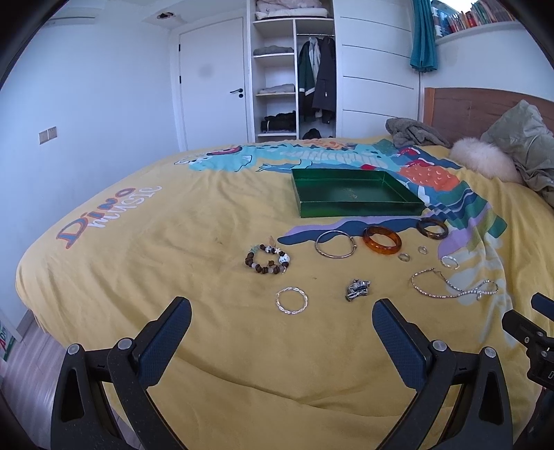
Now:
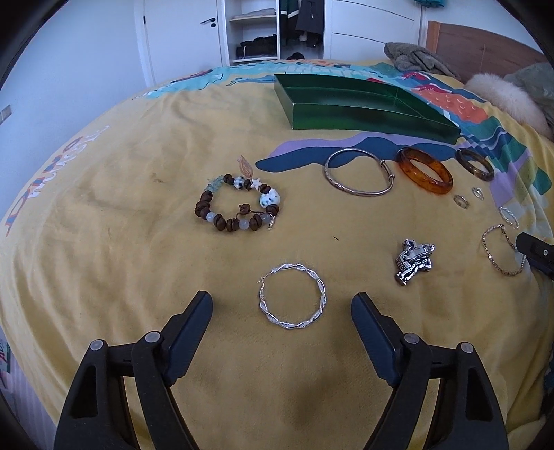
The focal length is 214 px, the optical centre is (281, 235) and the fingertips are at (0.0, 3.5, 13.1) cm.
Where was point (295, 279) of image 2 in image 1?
[293, 294]
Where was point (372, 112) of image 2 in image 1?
[354, 203]
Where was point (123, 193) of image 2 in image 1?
[195, 246]
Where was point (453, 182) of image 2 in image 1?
[401, 246]
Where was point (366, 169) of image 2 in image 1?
[340, 242]
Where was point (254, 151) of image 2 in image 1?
[276, 232]
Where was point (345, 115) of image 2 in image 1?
[335, 206]
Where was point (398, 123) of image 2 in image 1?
[373, 207]
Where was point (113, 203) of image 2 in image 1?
[189, 250]
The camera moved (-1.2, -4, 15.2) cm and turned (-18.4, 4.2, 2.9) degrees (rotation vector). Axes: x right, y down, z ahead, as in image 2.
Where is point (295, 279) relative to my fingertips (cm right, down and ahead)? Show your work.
Match in image 1: (293, 294)
Lens distortion: small
Corrected for the turn = (293, 294) rotated by (18.4, -4.2, -2.9) degrees = (278, 224)
Shift in y = 224 - 279 = -55 px
Pixels from centre = 224 - 235 = -11 px
Depth = (focal length · move down - pixels from centre · move ahead) / shift = (214 · (-4) - (-11) · 15.2) / (-55) = (-856 - (-167.2)) / (-55) = -688.8 / (-55) = 12.5 cm
Right of the camera = (x - centre x) · depth / focal length = (295 - 281) · 12.5 / 214 = 0.8 cm
Down from the camera = (y - centre y) · depth / focal length = (279 - 235) · 12.5 / 214 = 2.6 cm
From the fingertips = (right, down, depth) - fingertips = (0.8, 2.6, 12.5) - (0.0, 3.5, 13.1) = (0.8, -0.9, -0.6) cm
If I closed now, would that point be between the fingertips? yes
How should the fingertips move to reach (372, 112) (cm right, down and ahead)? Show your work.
Match in image 1: (354, 203)
Lens distortion: too large to triangulate
Depth ≈ 22.0 cm
Right of the camera ≈ 11.5 cm
Down from the camera ≈ -15.6 cm
From the fingertips = (right, down, depth) - fingertips = (11.5, -15.6, 22.0) - (0.0, 3.5, 13.1) = (11.5, -19.1, 8.9) cm
If I closed now, would that point be between the fingertips? no
